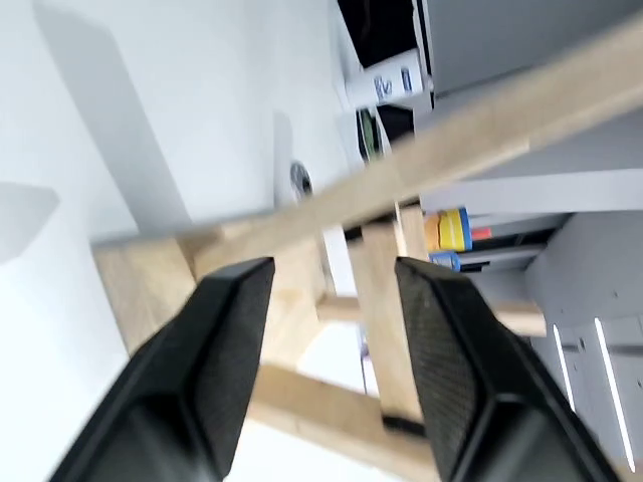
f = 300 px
The surface at (65, 204) lies at roughly 12.9 centimetres from the camera.
The estimated distance from the surface at (120, 104) to the surface at (121, 123) is 1.0 centimetres.
The range from the camera to the surface at (168, 192) is 17.8 centimetres.
Between the surface at (65, 204) and the surface at (168, 192), the distance is 5.4 centimetres.
The surface at (263, 312) appears at a camera distance of 9.4 centimetres.
